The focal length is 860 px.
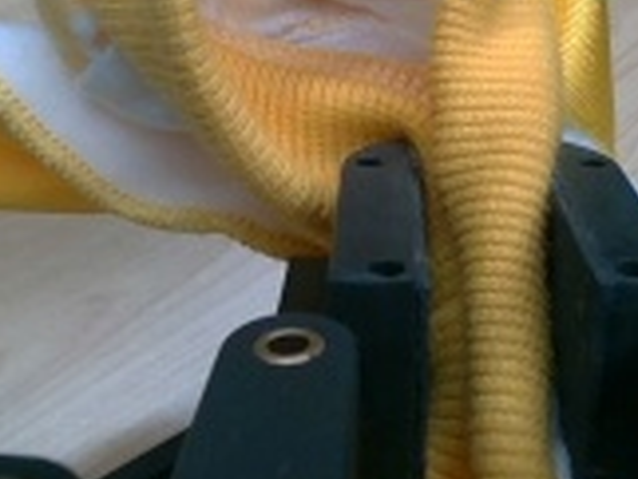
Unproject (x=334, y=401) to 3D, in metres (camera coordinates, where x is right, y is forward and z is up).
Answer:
(0.001, 0.066, -0.012)

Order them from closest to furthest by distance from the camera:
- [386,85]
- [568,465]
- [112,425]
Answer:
1. [568,465]
2. [386,85]
3. [112,425]

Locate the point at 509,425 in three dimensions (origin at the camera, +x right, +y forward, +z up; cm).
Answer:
(1.9, 8.4, -1.8)

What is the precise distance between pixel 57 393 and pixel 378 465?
7.94 inches

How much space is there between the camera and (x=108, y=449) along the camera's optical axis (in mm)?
255

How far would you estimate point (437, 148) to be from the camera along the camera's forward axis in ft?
0.32

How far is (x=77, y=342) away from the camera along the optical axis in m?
0.27

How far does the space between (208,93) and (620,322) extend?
5.5cm

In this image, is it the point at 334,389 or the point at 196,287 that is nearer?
the point at 334,389

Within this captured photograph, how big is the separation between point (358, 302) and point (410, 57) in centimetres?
5.4

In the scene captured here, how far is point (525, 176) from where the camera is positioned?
0.09m

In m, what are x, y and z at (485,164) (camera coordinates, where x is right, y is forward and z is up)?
(0.019, 0.094, 0.008)

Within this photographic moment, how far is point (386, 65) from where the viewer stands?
0.12 metres

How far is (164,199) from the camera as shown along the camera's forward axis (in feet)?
0.41

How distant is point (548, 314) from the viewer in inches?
3.48

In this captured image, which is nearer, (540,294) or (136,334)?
(540,294)

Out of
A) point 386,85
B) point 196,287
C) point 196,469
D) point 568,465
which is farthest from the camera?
point 196,287

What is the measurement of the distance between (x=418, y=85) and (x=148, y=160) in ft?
0.13

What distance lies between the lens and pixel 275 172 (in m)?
0.11

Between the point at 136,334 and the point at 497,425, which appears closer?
the point at 497,425

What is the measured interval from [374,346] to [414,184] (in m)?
0.02

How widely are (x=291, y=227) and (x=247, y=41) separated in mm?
27

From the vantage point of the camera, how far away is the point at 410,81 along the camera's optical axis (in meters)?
0.12
